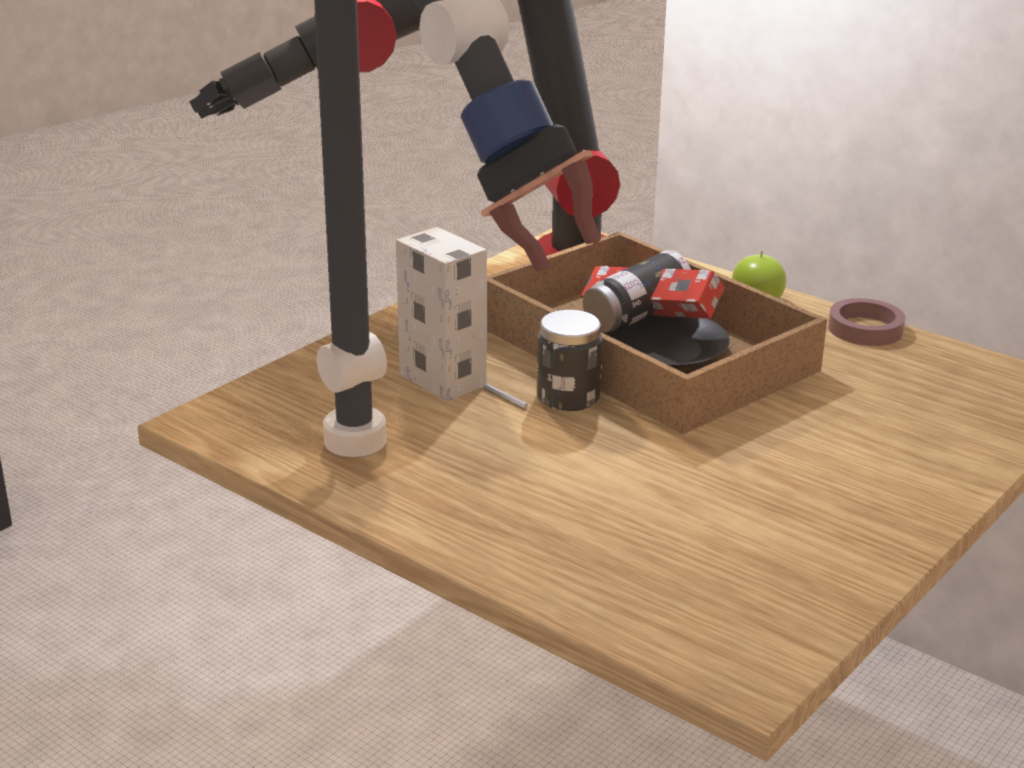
Could you check which is nearer to the camera, the spot at pixel (680, 241) or the box at (442, 312)? Reply in plain English.

Looks like the box at (442, 312).

How far off is the spot at pixel (305, 539) from whoever took this picture, in meters? Round it. Reply in plain English.

Looks like 2.9 m.

Say which is nearer to the lens: the spot at pixel (541, 227) or the spot at pixel (96, 118). Reply in plain English.

The spot at pixel (541, 227), it seems.

how far the box at (442, 312) from the plate at (674, 339)
Use meters. Round it. Reply in plain English.

approx 0.4 m

The plate at (674, 339) — depth, in meters? Round it. Reply in plain English.

The camera is 2.0 m from the plate at (674, 339).

In this picture, how far from the camera is the spot at pixel (927, 565), in meters? Round it. Reply in plain English.

The camera is 1.6 m from the spot at pixel (927, 565).

Am I right that the spot at pixel (248, 353) is closer to the camera than the spot at pixel (610, 383), or not? True or false?

False.

Calculate the distance from the spot at pixel (680, 241) to the spot at pixel (927, 565). Use meters. Round it. Reply in plain English.

1.1 m or so.

